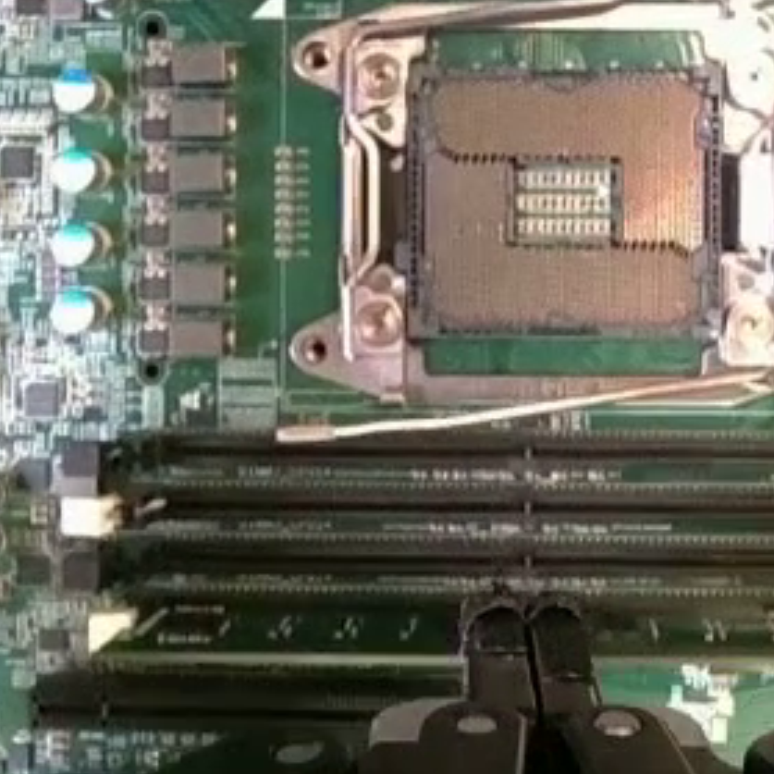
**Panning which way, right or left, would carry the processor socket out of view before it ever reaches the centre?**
left

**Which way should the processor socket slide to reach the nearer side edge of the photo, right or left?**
right

